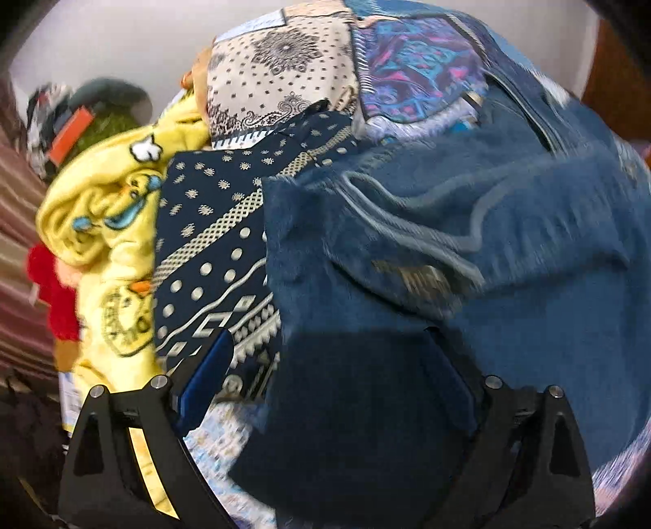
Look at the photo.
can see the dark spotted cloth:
yes
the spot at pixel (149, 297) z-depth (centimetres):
18.2
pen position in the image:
not found
